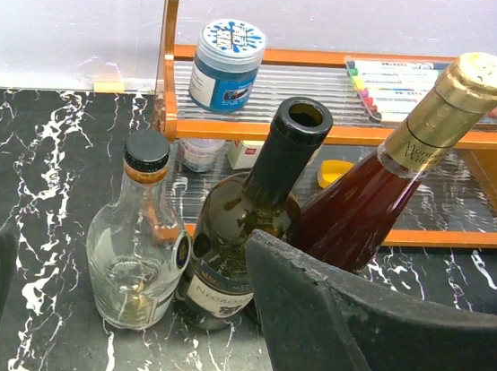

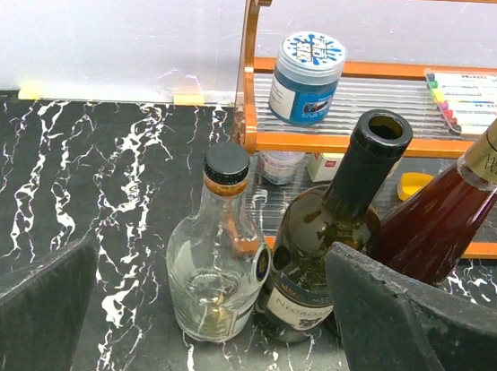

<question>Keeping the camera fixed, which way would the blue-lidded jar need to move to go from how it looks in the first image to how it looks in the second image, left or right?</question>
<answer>right</answer>
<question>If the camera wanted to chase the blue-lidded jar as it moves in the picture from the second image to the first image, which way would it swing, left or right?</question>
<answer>left</answer>
